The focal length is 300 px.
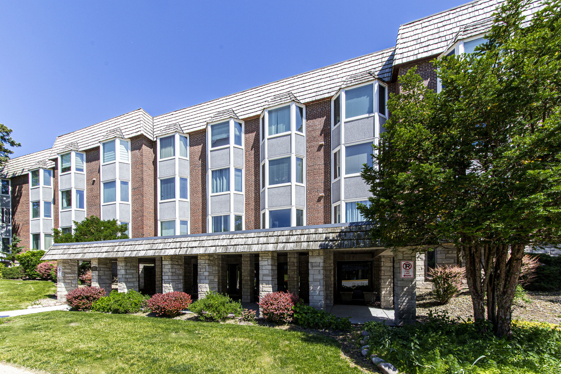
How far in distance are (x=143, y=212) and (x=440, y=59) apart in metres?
20.1

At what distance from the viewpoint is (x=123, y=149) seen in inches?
884

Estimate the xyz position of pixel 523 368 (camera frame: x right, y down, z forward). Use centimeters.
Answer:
(426, 318, 519)

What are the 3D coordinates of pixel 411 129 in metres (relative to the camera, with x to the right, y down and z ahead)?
(2.99, -1.30, 6.80)

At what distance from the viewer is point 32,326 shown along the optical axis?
9.90 meters

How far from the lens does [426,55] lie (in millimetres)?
14306

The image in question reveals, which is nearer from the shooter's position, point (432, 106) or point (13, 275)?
point (432, 106)

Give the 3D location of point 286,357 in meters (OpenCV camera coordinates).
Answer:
(0.13, 3.92, 6.80)

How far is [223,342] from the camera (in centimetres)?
790

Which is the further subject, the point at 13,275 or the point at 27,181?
the point at 27,181

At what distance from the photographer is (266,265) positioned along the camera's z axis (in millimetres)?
11076

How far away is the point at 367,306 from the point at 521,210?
31.0 ft

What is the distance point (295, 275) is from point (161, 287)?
26.1 feet

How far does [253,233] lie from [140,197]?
1365 centimetres

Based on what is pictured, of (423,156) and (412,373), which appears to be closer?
(412,373)

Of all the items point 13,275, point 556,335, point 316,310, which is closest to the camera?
point 556,335

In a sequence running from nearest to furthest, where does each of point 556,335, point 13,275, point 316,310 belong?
point 556,335 → point 316,310 → point 13,275

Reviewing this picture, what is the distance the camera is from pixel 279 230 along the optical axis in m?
11.1

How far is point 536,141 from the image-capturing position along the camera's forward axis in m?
5.72

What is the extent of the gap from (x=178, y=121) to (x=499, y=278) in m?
20.8

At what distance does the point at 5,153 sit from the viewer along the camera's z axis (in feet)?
88.1

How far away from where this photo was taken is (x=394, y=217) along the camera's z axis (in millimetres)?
7640

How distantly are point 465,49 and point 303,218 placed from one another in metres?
11.2
